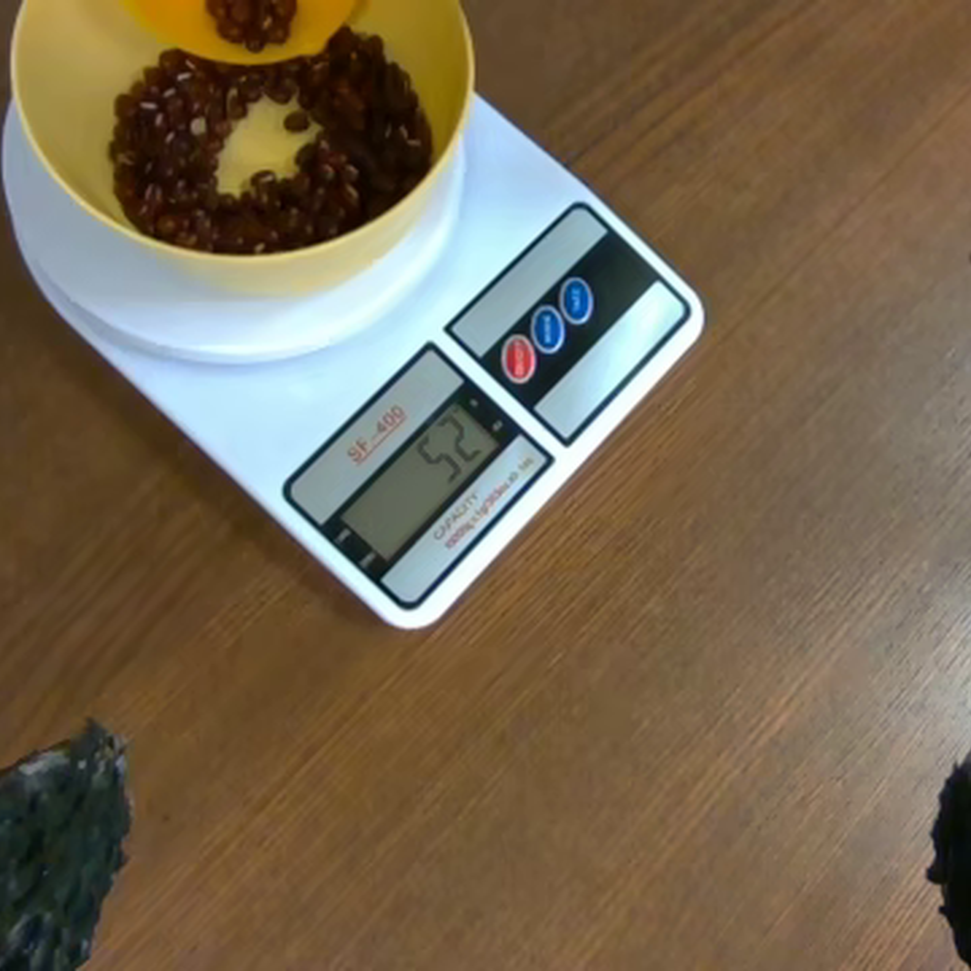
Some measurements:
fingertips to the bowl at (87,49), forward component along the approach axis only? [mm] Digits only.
208

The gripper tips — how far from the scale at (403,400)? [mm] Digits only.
199

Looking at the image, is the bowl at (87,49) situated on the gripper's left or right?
left

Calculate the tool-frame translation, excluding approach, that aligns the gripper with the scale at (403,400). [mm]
left: 45; down: 26

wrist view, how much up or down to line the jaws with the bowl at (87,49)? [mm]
up: 75

